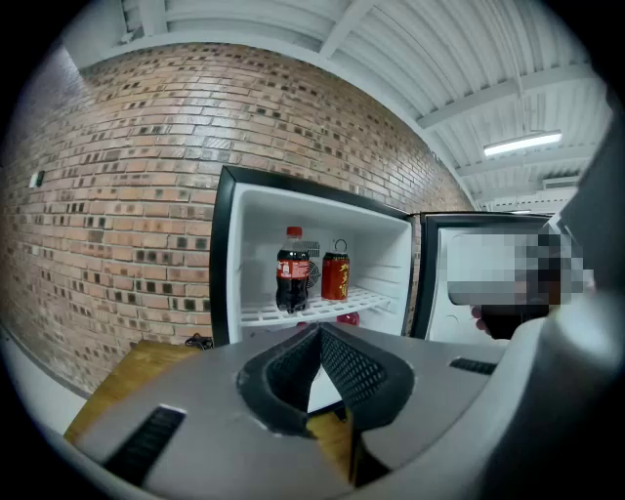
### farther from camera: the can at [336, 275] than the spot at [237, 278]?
Yes.

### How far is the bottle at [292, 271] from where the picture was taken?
25.3 cm.

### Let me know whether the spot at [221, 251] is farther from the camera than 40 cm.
No.

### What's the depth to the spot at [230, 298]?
16.5 cm.

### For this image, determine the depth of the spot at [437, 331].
25.8 cm.

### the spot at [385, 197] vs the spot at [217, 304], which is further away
The spot at [385, 197].

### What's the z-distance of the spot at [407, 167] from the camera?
104.4 cm.

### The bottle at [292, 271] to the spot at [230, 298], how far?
11.3 cm.

